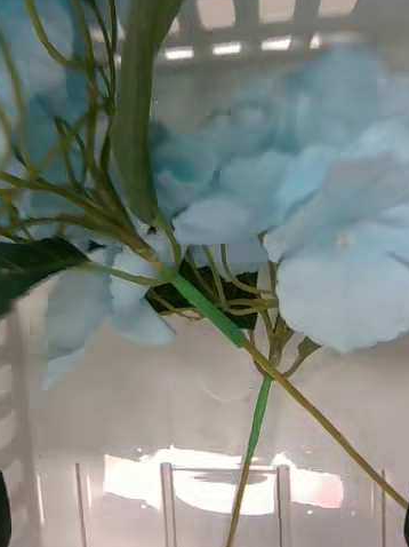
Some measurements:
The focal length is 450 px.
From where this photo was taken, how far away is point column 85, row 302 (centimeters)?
14 centimeters.
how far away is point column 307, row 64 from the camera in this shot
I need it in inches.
8 inches.
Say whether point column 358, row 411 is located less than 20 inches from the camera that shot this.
Yes.
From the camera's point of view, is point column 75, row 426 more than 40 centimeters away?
No.
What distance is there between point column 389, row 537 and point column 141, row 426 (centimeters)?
14 centimeters.
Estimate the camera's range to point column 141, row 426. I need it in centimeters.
23 centimeters.
